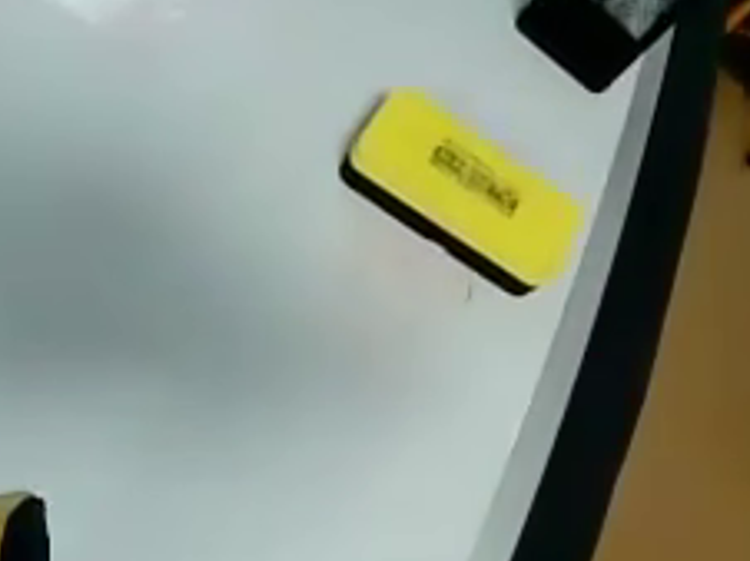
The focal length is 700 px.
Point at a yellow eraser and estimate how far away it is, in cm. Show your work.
Position in the image: (429, 167)
Opposite edges: (365, 124), (563, 264)
Span in pixels = sqrt((563 - 365)^2 + (264 - 124)^2) = 242 px
Real span ≈ 11.2 cm
Distance = focal length * real span / span in pixels = 700 * 11.2 / 242 = 32.4 cm
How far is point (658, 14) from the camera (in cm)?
37.2
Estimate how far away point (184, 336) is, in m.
0.258
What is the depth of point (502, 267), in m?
0.316
